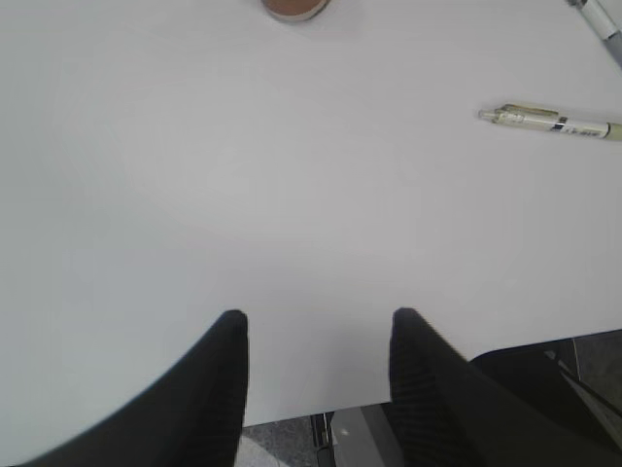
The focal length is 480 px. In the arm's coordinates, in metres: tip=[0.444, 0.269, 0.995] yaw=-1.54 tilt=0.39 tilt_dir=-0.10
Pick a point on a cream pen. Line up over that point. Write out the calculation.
Cream pen: at (554, 123)
Where the gripper would land: (299, 268)
Gap right in the image: about 0.185 m
Gap up in the image: about 0.108 m
Image right, in the arm's axes = (cos(yaw), sin(yaw)) = (cos(-1.54), sin(-1.54)) = (0.031, -1.000)
Image up, in the arm's axes = (-sin(yaw), cos(yaw)) = (1.000, 0.031)
Move = gap right * image right + gap up * image up = 0.185 * (0.031, -1.000) + 0.108 * (1.000, 0.031) = (0.114, -0.182) m
Goal = tip + move = (0.444, 0.269) + (0.114, -0.182) = (0.558, 0.087) m
Length of the move = sqrt(0.114^2 + (-0.182)^2) = 0.215 m
Lined up before the move (within 0.02 m)? 0.215 >= 0.02, so no
